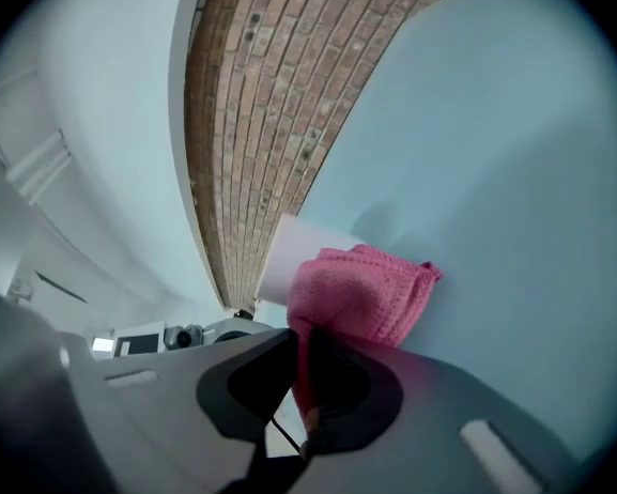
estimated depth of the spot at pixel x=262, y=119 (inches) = 21.1
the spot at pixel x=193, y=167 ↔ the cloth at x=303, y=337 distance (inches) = 39.6
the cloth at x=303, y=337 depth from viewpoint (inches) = 3.9
